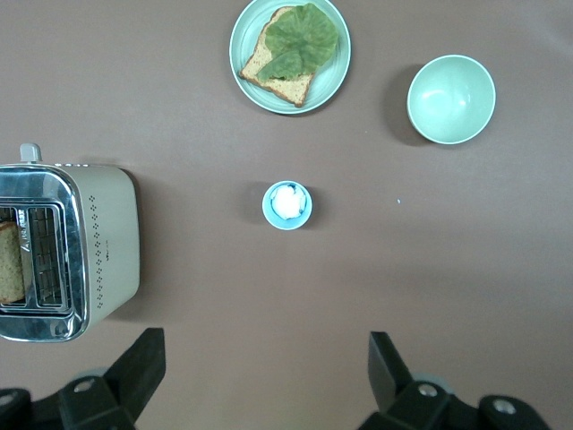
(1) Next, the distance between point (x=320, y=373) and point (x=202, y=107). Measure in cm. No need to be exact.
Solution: About 54 cm, straight-line.
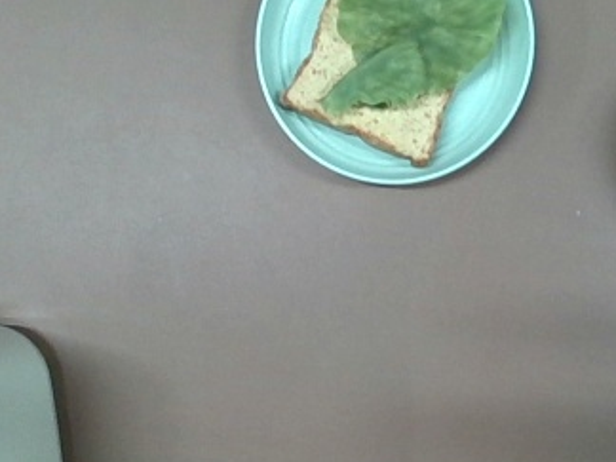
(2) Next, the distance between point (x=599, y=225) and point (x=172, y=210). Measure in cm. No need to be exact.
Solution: About 33 cm, straight-line.
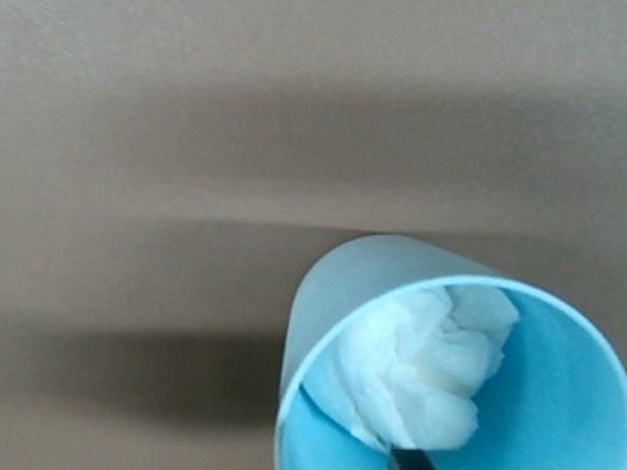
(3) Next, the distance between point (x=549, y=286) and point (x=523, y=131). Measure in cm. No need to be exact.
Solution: About 5 cm, straight-line.
